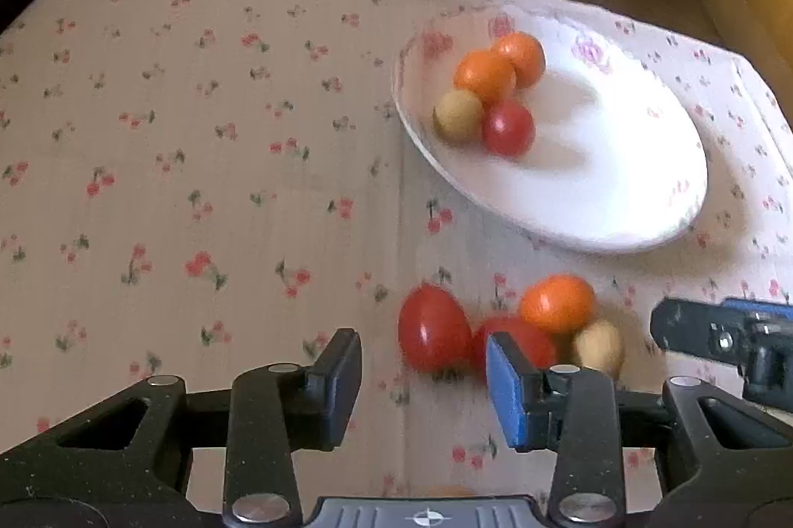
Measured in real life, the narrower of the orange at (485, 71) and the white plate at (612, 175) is the orange.
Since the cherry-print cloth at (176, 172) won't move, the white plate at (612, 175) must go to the left in the image to meet it.
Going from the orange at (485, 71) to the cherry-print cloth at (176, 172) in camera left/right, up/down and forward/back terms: 15 cm left, 6 cm down and 5 cm back.
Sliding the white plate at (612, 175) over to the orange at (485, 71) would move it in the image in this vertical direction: up.
